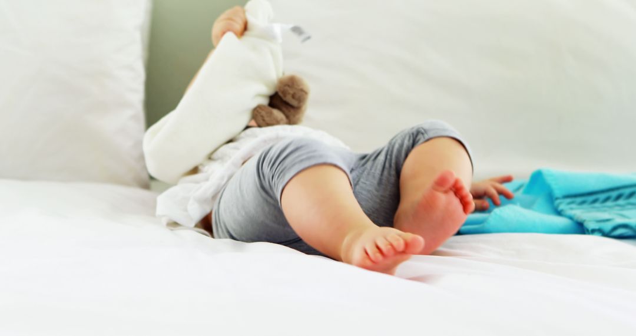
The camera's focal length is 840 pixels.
Comparing how far the baby and the stuffed animal are from the camera, the nearer is the baby.
A straight line from the baby at (352, 193) to the point at (400, 10) would be 0.80 meters long.
Of the point at (369, 71) and the point at (307, 208), the camera is farther from the point at (369, 71).
A string stretched from the stuffed animal at (284, 103) to the point at (12, 68) would measure 0.50 meters.
The point at (12, 68) sits 1.48 meters from the camera.
The 3D distance between the point at (369, 71) and the point at (307, 208) comes to 0.78 meters.
The estimated depth of the point at (400, 10) from the camera is 1.65 meters.
